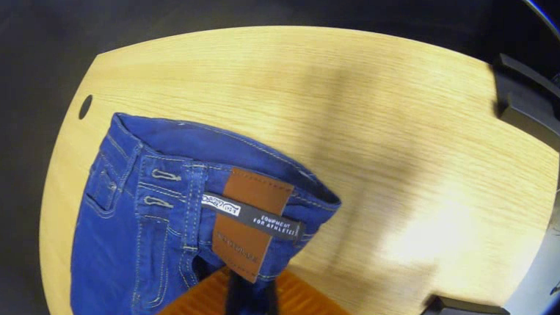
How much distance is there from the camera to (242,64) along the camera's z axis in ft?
0.666

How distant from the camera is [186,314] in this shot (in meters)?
0.072

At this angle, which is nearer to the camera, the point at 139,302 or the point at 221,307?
the point at 221,307

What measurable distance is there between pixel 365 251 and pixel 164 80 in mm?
276

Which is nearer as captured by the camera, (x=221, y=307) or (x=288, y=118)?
(x=221, y=307)

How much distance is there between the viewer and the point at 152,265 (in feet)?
0.527

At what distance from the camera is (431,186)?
12.7 cm

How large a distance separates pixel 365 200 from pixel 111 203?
0.246 metres

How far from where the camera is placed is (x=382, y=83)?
15.6cm

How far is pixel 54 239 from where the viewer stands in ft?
0.873

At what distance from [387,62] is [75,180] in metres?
0.438

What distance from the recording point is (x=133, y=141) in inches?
8.27

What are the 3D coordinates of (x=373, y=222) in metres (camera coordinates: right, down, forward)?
(0.060, 0.045, 0.134)

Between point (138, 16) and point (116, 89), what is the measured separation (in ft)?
1.019

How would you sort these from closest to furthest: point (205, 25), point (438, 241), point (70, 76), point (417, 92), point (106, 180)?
point (438, 241) < point (417, 92) < point (106, 180) < point (70, 76) < point (205, 25)

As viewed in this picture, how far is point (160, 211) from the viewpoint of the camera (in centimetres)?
16.9

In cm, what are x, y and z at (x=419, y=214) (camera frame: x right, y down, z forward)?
(8.9, 3.8, 12.6)
